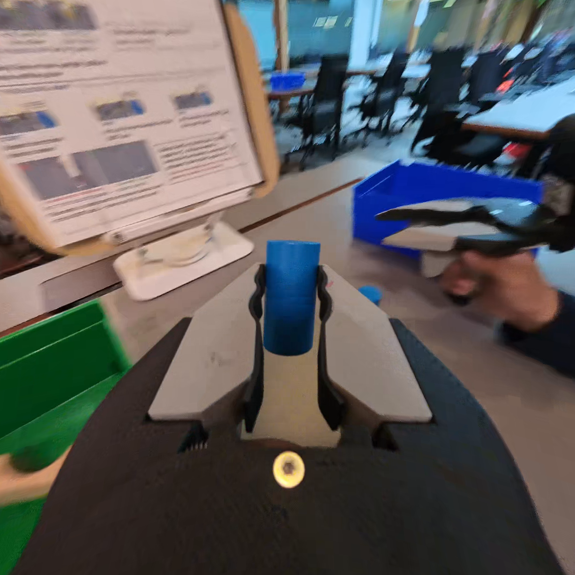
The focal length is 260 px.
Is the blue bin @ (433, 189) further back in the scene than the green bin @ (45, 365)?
yes

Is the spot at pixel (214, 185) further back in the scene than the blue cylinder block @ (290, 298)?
yes

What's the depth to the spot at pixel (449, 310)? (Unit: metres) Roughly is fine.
0.37

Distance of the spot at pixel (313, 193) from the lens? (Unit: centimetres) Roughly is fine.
71

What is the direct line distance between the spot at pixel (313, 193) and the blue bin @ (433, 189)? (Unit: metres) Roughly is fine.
0.29

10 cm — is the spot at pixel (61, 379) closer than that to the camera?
no

